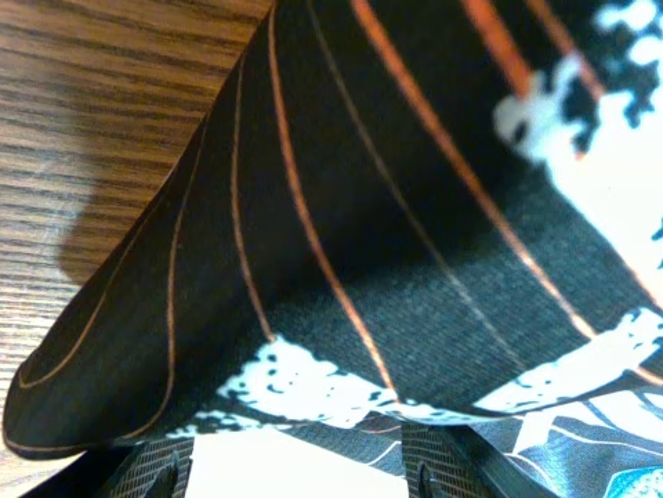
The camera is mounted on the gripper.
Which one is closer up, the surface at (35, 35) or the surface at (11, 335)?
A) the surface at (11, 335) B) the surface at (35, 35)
B
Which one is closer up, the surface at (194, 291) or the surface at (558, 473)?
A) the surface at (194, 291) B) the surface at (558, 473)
A
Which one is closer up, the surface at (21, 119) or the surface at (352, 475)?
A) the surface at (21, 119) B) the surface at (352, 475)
A
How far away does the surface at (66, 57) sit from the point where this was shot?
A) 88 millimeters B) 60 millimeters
B
